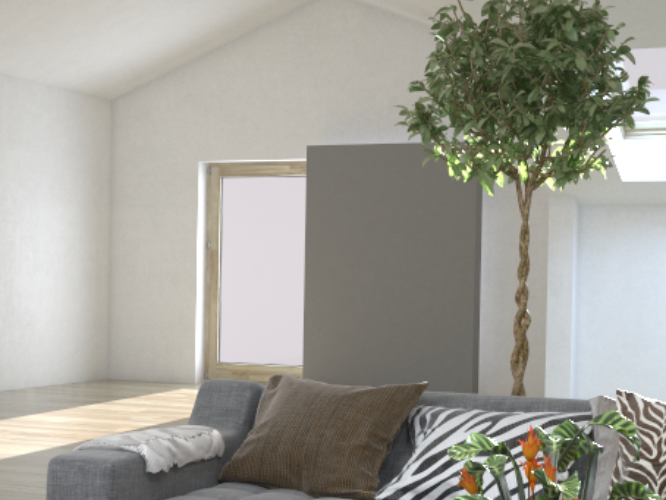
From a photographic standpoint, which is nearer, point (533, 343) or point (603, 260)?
point (603, 260)

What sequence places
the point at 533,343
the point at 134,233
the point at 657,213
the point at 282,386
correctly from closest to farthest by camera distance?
the point at 282,386
the point at 657,213
the point at 533,343
the point at 134,233

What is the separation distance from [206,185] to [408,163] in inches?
91.3

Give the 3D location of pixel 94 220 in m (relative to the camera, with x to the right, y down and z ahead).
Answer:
(-2.32, -0.28, 12.76)

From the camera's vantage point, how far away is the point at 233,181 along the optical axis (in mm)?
12727

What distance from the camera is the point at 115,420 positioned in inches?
363

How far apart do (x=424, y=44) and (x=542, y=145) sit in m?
7.80

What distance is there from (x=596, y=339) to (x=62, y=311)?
5.05m

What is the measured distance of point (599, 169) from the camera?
4114 millimetres

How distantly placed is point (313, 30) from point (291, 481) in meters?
8.92

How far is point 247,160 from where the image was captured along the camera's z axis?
12.5m

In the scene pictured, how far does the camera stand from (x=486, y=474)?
3.43m

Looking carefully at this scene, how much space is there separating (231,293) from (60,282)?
1631 millimetres

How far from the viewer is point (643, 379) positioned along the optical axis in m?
10.1

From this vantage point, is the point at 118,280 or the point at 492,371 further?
the point at 118,280

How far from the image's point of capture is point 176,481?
3.64m

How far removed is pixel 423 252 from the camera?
37.3 ft

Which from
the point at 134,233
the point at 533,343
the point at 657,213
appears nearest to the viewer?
the point at 657,213

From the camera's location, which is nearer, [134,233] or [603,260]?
[603,260]

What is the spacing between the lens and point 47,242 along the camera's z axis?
12.0 meters

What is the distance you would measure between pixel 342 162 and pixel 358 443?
26.8ft

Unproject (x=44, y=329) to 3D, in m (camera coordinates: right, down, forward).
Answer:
(-2.65, 0.73, 12.00)

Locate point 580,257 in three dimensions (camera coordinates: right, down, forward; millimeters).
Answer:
(1960, 61, 10307)
